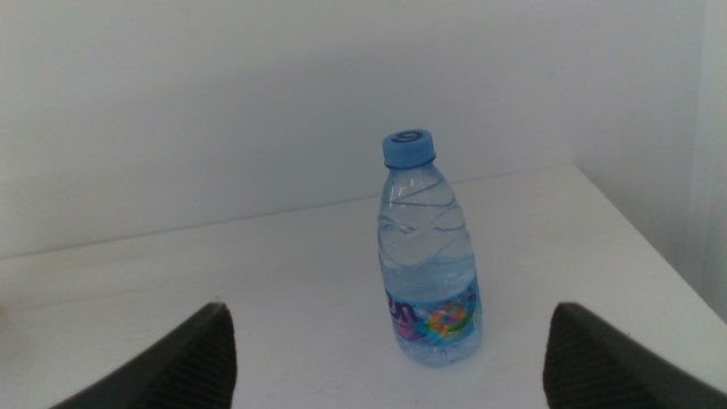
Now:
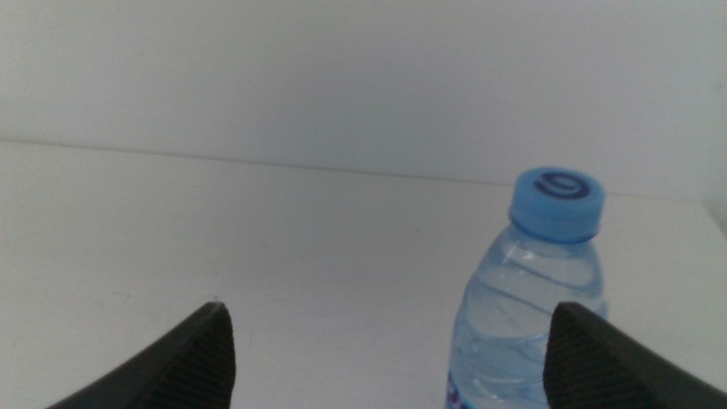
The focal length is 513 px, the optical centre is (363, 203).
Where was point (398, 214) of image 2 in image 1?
[346, 227]
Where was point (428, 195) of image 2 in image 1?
[367, 209]
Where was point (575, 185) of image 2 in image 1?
[414, 135]
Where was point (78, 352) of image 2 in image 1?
hidden
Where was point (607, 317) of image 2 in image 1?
[509, 251]
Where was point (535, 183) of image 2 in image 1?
[392, 139]
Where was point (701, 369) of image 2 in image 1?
[577, 264]
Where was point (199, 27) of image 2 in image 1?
[155, 123]
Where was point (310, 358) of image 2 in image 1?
[297, 332]
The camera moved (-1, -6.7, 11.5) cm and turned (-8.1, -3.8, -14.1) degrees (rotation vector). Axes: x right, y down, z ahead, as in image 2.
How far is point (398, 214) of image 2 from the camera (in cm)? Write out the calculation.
Same point in image 1: (346, 227)
Lens distortion: small
With the camera's turn undone = (346, 227) rotated by (8.1, 3.8, 14.1) degrees = (383, 154)
Parallax in y = 154 - 214 = -60 px
Pixels from centre = 154 - 203 = -49 px
Depth = (focal length · move down - pixels from centre · move ahead) / parallax = (513 · (-6.7) - (-49) · 11.5) / (-60) = (-3437.1 - (-563.5)) / (-60) = -2873.6 / (-60) = 47.9 cm
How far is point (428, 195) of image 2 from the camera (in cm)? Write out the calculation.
Same point in image 1: (367, 209)
Lens distortion: small
With the camera's turn undone = (367, 209) rotated by (8.1, 3.8, 14.1) degrees = (408, 142)
Parallax in y = 142 - 195 = -53 px
Pixels from centre = 142 - 203 = -61 px
Depth = (focal length · move down - pixels from centre · move ahead) / parallax = (513 · (-6.7) - (-61) · 11.5) / (-53) = (-3437.1 - (-701.5)) / (-53) = -2735.6 / (-53) = 51.6 cm
